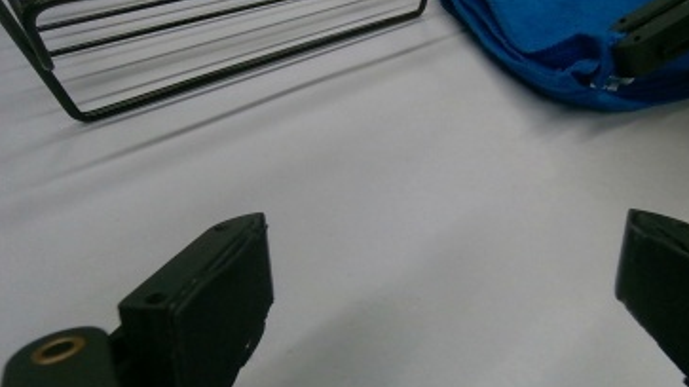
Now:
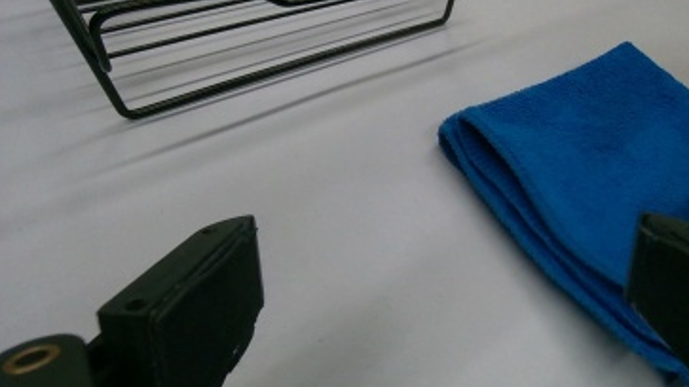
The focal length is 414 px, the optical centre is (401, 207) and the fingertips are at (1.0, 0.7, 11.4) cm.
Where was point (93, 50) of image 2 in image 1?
[30, 44]
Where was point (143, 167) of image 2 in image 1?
[98, 173]
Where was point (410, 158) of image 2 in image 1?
[390, 154]
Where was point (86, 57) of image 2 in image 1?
[24, 53]
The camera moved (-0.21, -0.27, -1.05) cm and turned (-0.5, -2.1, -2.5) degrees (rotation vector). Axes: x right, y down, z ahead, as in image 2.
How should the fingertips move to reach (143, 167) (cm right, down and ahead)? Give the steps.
Same point in image 1: (98, 173)
Lens distortion: small
With the camera's turn undone = (98, 173) rotated by (0.5, 2.1, 2.5) degrees = (122, 158)
Shift in x = 122 - 143 = -21 px
Pixels from centre = 122 - 401 = -279 px
Depth = (focal length * move right - pixels from centre * move ahead) / shift = (414 * (-0.21) - (-279) * (-1.05)) / (-21) = (-86.94 - 292.95) / (-21) = -379.89 / (-21) = 18.1 cm
Right of the camera = (x - centre x) * depth / focal length = (143 - 401) * 18.1 / 414 = -11.3 cm
Down from the camera = (y - centre y) * depth / focal length = (167 - 207) * 18.1 / 414 = -1.7 cm
From the fingertips = (right, down, depth) - fingertips = (-11.3, -1.7, 18.1) - (1.0, 0.7, 11.4) = (-12.3, -2.4, 6.7) cm
Would the fingertips close on that exact spot? no
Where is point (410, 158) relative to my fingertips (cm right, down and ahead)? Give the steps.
Same point in image 1: (390, 154)
Lens distortion: small
With the camera's turn undone = (390, 154) rotated by (0.5, 2.1, 2.5) degrees = (408, 150)
Shift in y = 150 - 158 = -8 px, too small to triangulate
Depth by eye ~ 20.0 cm
Right of the camera = (x - centre x) * depth / focal length = (410 - 401) * 20.0 / 414 = 0.4 cm
Down from the camera = (y - centre y) * depth / focal length = (158 - 207) * 20.0 / 414 = -2.4 cm
From the fingertips = (right, down, depth) - fingertips = (0.4, -2.4, 20.0) - (1.0, 0.7, 11.4) = (-0.6, -3.1, 8.6) cm
Would the fingertips close on that exact spot? no
